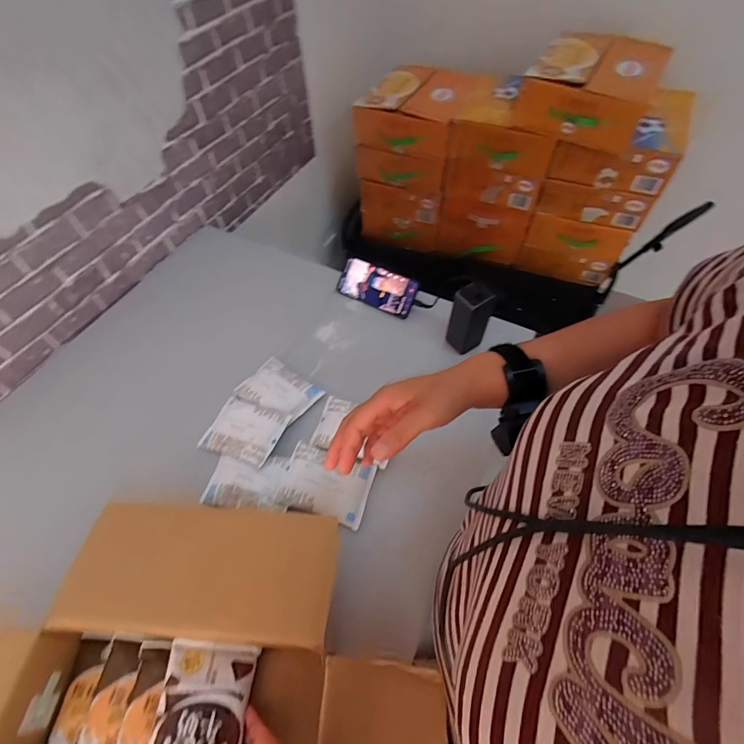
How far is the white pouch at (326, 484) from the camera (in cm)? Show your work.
Opposite edges: (286, 472), (367, 499)
Actual size parallel to the image plane ~ 12.6 cm
Size in pixels = sqrt((367 - 286)**2 + (499 - 472)**2) = 85 px
Focal length ~ 400 px
Distance = focal length * actual size / size in pixels = 400 * 12.6 / 85 = 59.3 cm
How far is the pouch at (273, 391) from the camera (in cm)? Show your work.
Opposite edges: (233, 391), (325, 394)
Actual size parallel to the image plane ~ 16.0 cm
Size in pixels = sqrt((325 - 233)**2 + (394 - 391)**2) = 92 px
Distance = focal length * actual size / size in pixels = 400 * 16.0 / 92 = 69.6 cm
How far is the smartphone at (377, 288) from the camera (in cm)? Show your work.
Opposite edges: (342, 274), (414, 302)
Actual size parallel to the image plane ~ 15.7 cm
Size in pixels = sqrt((414 - 342)**2 + (302 - 274)**2) = 77 px
Distance = focal length * actual size / size in pixels = 400 * 15.7 / 77 = 81.6 cm
